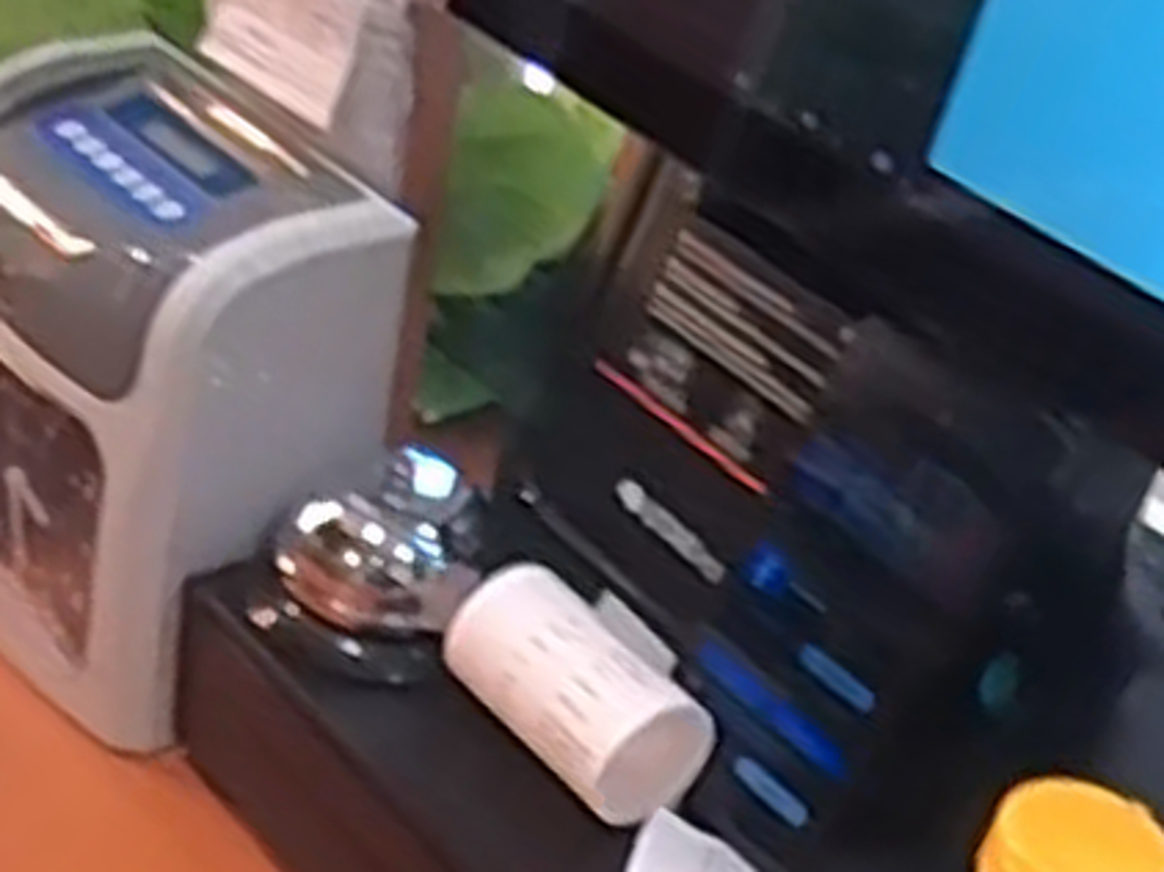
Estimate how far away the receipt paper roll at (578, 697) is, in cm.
61.6
